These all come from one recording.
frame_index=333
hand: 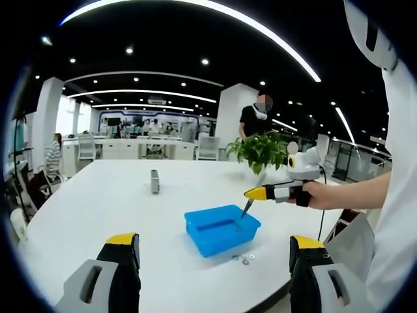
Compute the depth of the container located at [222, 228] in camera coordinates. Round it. I'd say 0.37 metres.
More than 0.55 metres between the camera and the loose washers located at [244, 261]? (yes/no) no
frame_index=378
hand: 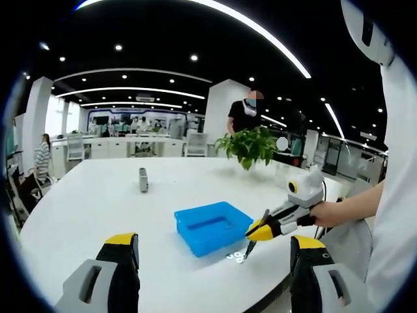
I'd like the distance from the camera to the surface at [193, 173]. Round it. Roughly 0.80 metres from the viewpoint.
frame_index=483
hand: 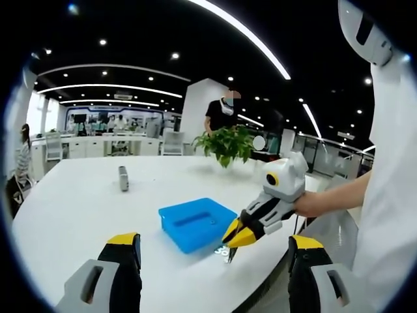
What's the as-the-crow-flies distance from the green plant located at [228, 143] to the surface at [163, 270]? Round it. The distance is about 0.68 metres.
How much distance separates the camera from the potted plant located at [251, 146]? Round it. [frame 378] 0.73 metres.
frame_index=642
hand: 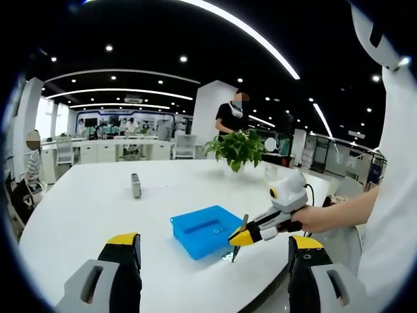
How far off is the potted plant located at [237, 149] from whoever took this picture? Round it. Maybe 0.76 metres.
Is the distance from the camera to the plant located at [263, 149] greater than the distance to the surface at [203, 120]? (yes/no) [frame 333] no
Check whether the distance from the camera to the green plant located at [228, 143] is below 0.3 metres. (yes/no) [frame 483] no
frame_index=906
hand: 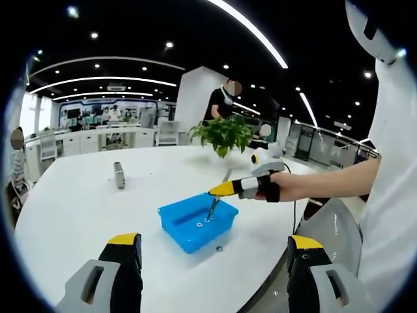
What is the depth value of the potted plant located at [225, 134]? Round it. About 0.73 metres from the camera.
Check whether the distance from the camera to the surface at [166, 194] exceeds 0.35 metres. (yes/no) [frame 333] yes
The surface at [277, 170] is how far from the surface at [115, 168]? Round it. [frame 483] About 0.81 metres, straight-line.
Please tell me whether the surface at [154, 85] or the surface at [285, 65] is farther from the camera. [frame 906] The surface at [154, 85] is further away.
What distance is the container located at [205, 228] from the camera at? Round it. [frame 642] Its depth is about 0.38 metres.
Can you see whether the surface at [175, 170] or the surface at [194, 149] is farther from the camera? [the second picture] Looks like the surface at [194, 149].
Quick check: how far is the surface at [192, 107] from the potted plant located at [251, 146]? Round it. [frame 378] Roughly 5.39 metres in a straight line.
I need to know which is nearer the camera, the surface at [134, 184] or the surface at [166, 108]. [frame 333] Pretty sure it's the surface at [134, 184].
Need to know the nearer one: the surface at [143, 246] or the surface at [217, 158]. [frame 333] Should be the surface at [143, 246].
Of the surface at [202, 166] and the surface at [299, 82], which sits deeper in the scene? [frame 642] The more distant is the surface at [299, 82].
